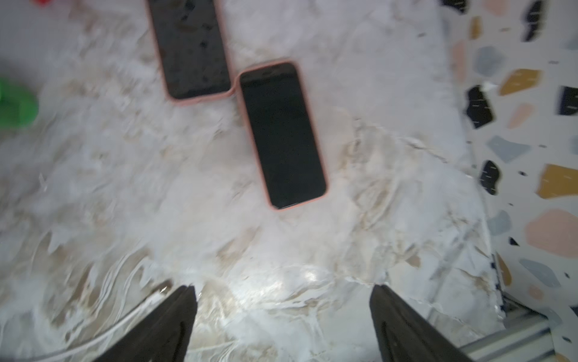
Question: What distance separates the spot at [364, 312] from the camera?
A. 61 mm
B. 123 mm
C. 246 mm
Answer: C. 246 mm

Question: Distance from camera to the spot at [412, 130] minus distance to the spot at [200, 32]: what is it?
A. 20 mm
B. 43 mm
Answer: B. 43 mm

Question: Checking: how far is the spot at [209, 310] from my camera right now?
A. 223 mm
B. 138 mm
C. 85 mm
D. 53 mm
Answer: A. 223 mm

Question: Estimate the distance between the camera and the spot at [516, 212].
A. 1073 mm
B. 283 mm
C. 2088 mm
D. 551 mm
Answer: B. 283 mm

